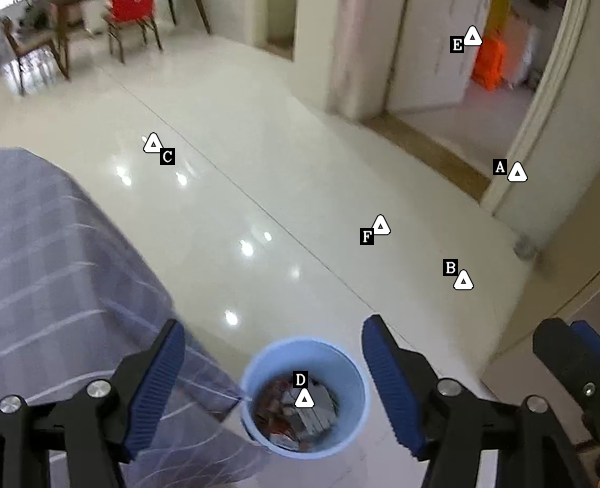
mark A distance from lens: 1.10 meters
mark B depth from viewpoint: 1.06 meters
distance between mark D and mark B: 0.72 meters
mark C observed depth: 1.39 meters
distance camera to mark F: 1.18 meters
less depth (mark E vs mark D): mark D
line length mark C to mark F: 1.09 meters
